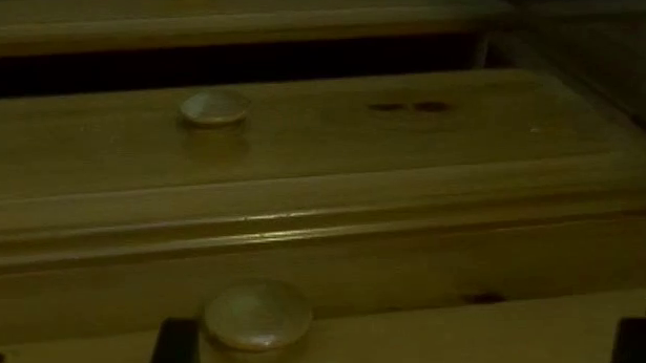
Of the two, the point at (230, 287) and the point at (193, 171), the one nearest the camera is the point at (230, 287).
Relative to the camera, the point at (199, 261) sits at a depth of 37.4 cm.
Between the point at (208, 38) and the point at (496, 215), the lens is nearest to the point at (496, 215).
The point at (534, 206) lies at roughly 41.6 cm from the camera.
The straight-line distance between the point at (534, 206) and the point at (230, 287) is 17.6 cm.
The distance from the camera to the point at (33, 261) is 36.3 cm.
